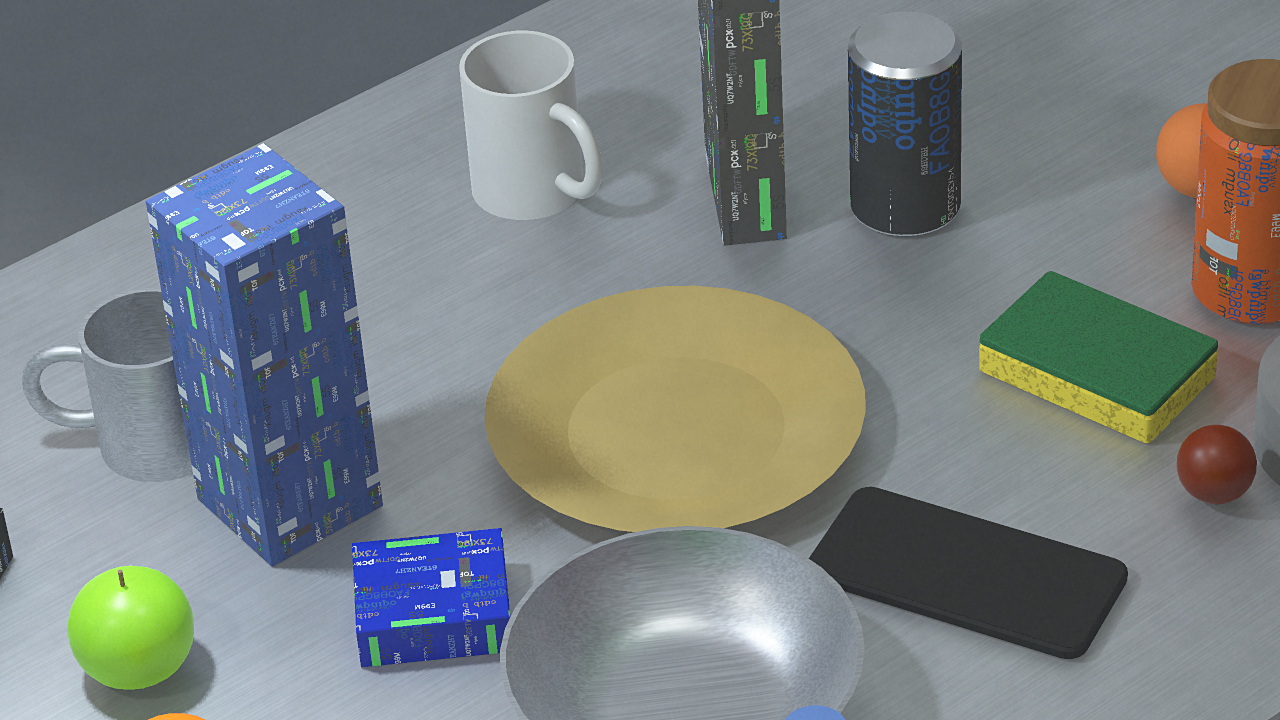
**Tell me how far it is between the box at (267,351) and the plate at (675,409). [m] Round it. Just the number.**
0.3

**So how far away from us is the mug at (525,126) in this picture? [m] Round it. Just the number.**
2.1

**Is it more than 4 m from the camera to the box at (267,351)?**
No.

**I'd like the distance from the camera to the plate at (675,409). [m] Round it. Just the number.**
2.0

